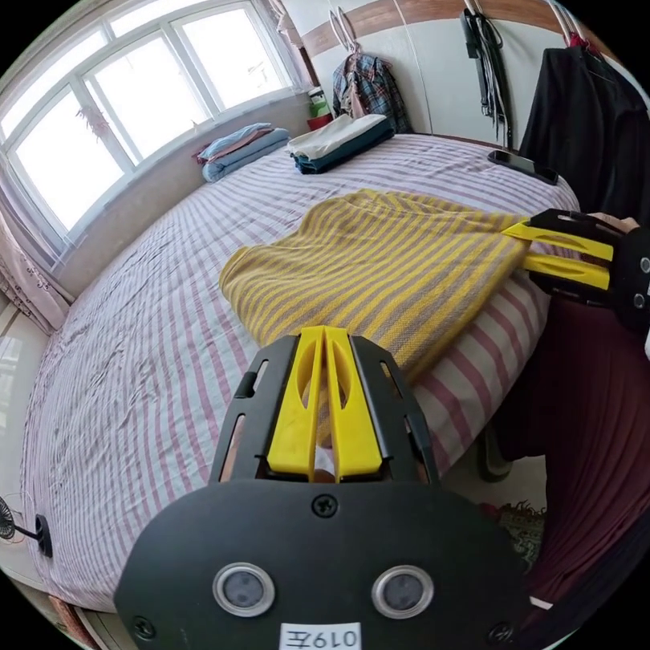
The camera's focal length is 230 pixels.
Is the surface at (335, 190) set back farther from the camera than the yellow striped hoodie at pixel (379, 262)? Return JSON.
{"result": true}

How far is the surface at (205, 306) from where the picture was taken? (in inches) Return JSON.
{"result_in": 16.7}

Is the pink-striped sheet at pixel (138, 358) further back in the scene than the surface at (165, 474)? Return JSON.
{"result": true}

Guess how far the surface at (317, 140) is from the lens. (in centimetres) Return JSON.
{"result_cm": 72.7}

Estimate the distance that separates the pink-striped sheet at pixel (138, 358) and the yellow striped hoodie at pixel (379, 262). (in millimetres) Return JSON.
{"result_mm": 561}

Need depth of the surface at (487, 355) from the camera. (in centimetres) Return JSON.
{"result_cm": 20.9}

